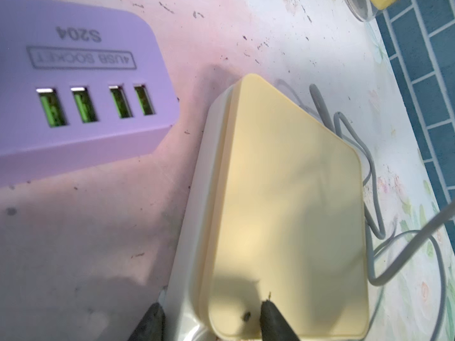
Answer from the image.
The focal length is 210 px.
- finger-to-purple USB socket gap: 10.8 centimeters.
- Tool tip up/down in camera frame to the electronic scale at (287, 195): Up.
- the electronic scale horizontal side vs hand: Right.
